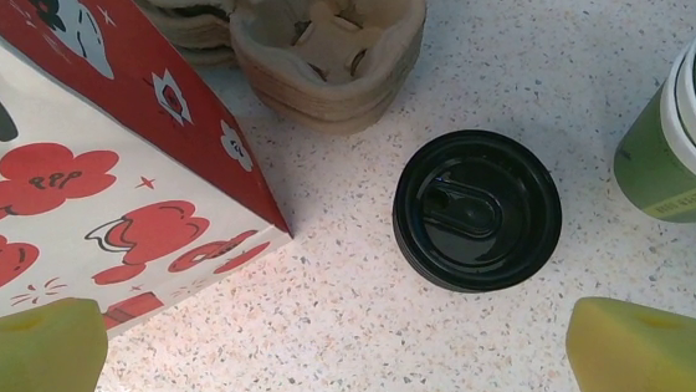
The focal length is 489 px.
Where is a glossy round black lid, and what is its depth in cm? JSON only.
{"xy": [478, 210], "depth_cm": 28.2}
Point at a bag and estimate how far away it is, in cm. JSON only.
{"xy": [42, 162], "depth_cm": 13.4}
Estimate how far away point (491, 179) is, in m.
0.286
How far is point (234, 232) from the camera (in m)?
0.259
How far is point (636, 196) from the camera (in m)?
0.282
